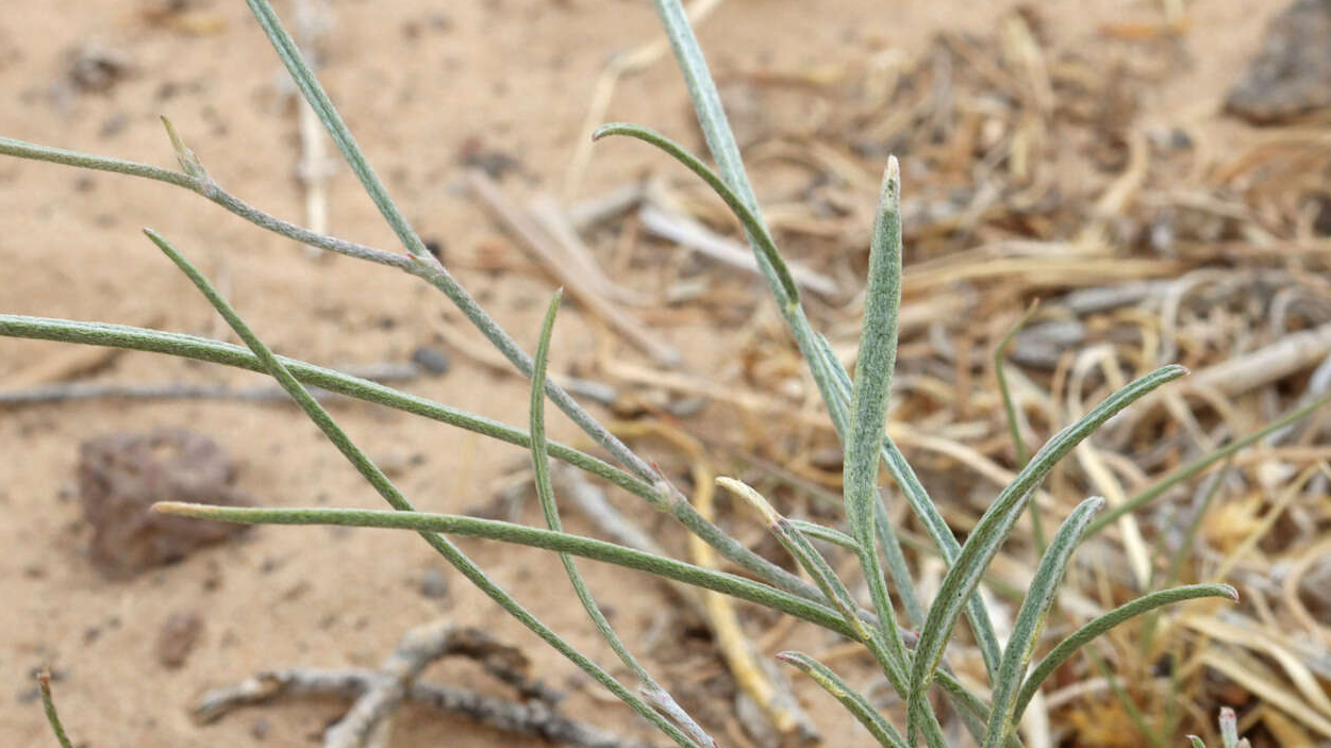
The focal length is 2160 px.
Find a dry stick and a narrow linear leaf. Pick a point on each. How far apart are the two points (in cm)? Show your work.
Dry stick: at (113, 389), depth ~ 34.1 cm
Narrow linear leaf: at (520, 535), depth ~ 18.3 cm
Gap in the image plane ~ 7.9 cm
Depth gap = 34.1 - 18.3 = 15.8 cm
Total distance = sqrt(gap in the image plane**2 + depth gap**2) = sqrt(7.9**2 + 15.8**2) = 17.7 cm
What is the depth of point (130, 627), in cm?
30.8
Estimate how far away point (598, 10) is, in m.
0.430
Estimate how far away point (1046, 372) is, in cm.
34.3
